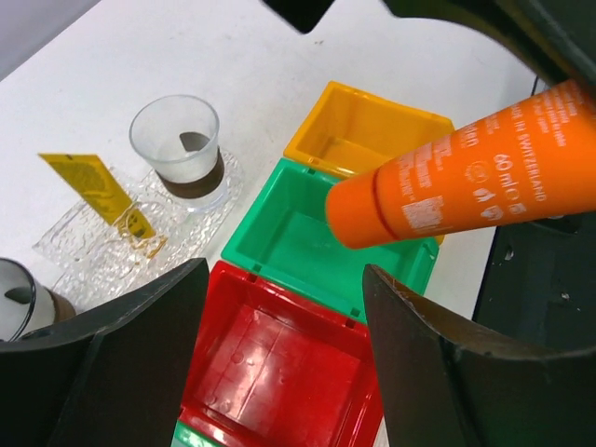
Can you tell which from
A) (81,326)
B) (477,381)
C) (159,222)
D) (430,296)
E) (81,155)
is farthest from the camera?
(159,222)

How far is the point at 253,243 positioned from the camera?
1.170ft

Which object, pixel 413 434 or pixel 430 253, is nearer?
pixel 413 434

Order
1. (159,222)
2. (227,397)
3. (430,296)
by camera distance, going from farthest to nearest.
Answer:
(159,222) → (430,296) → (227,397)

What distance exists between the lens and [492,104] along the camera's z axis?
508 millimetres

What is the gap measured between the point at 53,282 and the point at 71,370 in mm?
391

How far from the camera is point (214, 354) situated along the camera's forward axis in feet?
1.152

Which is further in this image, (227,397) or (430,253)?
(430,253)

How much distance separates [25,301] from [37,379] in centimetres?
34.0

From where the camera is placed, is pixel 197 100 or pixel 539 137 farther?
pixel 197 100

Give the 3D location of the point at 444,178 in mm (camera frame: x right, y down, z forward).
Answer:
(46, -15, 114)

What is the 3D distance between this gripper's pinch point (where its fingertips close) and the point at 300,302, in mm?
156

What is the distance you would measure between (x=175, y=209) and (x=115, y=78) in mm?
253

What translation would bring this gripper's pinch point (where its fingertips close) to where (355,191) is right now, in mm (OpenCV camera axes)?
(27, -31, -14)

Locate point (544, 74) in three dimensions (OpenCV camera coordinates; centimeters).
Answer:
(7.0, -4.3, 10.3)

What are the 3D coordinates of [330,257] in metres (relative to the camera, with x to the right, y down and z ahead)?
(0.037, 0.032, 0.399)

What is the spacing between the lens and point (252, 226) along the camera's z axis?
337 millimetres

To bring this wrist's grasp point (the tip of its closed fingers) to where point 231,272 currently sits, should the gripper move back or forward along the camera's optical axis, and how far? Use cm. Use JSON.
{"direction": "forward", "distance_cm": 16.0}

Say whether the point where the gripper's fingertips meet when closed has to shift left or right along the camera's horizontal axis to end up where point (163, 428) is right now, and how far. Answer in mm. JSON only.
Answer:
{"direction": "left", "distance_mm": 34}

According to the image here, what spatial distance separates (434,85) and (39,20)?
0.623m

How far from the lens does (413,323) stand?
0.086m

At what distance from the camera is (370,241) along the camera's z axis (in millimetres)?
141

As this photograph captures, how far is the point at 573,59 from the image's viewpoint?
0.299ft

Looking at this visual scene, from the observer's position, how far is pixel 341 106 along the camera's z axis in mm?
421

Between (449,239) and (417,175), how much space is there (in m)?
0.325

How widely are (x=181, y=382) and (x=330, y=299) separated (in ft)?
0.619

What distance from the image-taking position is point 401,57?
21.76 inches
